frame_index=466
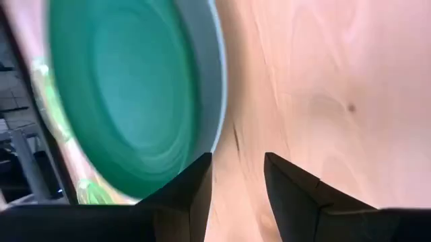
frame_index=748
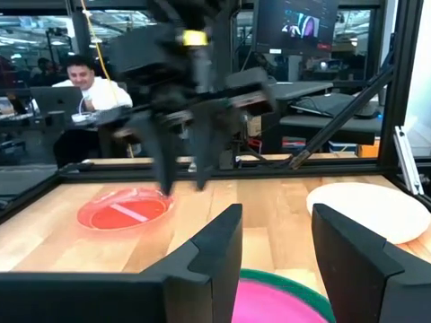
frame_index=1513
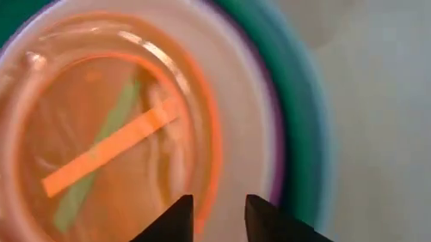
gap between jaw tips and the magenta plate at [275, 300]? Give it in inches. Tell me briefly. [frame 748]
My estimate: 7.6 in.
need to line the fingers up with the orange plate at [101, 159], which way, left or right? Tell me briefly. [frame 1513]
Confirmed: left.
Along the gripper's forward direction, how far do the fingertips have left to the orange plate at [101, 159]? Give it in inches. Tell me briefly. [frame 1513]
1.8 in from the fingertips.
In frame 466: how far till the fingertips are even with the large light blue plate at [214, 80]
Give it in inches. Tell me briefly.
2.9 in.
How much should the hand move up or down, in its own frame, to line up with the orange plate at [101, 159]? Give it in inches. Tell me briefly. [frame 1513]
Target offset 0.1 in up.
